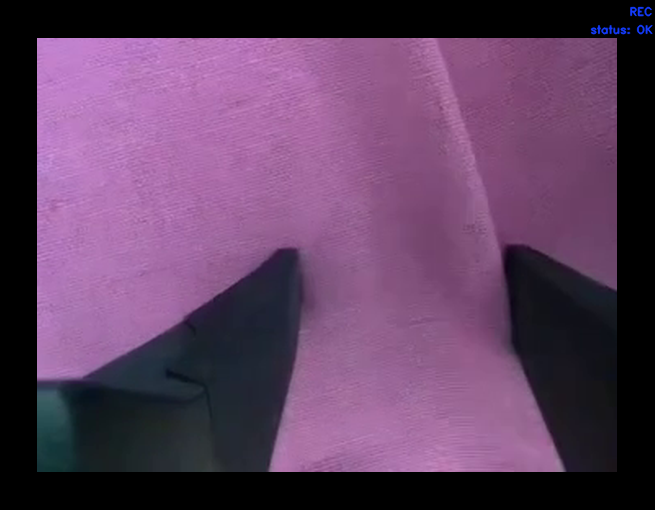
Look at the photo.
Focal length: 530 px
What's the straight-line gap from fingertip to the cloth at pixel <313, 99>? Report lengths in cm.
4.0
